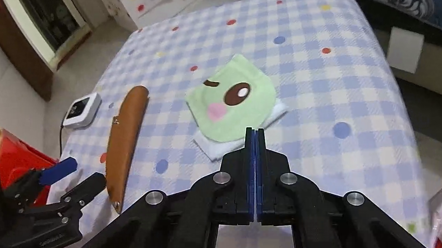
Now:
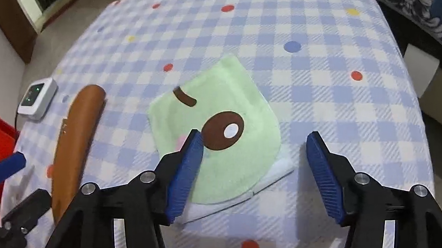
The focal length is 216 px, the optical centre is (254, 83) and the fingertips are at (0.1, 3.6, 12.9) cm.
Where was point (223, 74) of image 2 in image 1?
[234, 65]
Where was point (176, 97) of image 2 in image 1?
[203, 82]
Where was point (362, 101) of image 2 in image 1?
[330, 65]
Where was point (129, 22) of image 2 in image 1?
[156, 43]
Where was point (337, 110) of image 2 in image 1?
[311, 73]
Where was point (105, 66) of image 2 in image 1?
[142, 77]
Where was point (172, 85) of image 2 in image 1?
[199, 78]
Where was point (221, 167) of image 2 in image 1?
[238, 115]
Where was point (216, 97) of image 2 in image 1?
[231, 78]
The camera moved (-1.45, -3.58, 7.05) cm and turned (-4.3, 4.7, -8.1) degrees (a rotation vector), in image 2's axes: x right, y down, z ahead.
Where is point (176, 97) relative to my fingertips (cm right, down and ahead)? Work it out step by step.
Match in image 1: (203, 82)
Lens distortion: small
Corrected for the turn = (203, 82) rotated by (4.3, -4.7, 8.1) degrees = (185, 57)
Shift in y = 57 − 97 = -40 px
Pixels from centre = 57 − 83 = -26 px
Depth = (focal length × move down − pixels from centre × move ahead) ÷ shift = (216 × (-3.58) − (-26) × 7.05) ÷ (-40) = (-773.28 − (-183.3)) ÷ (-40) = -589.98 ÷ (-40) = 14.7 cm
Right of the camera ≈ -5.6 cm
Down from the camera ≈ 1.0 cm
Offset = (right, down, depth) − fingertips = (-5.6, 1.0, 14.7) − (0.1, 3.6, 12.9) = (-5.7, -2.6, 1.8) cm
Between the fingers? no
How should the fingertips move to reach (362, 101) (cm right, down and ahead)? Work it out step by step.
Match in image 1: (330, 65)
Lens distortion: too large to triangulate
Depth ≈ 14.0 cm
Right of the camera ≈ 7.7 cm
Down from the camera ≈ 1.3 cm
Offset = (right, down, depth) − fingertips = (7.7, 1.3, 14.0) − (0.1, 3.6, 12.9) = (7.6, -2.3, 1.1) cm
Between the fingers? no
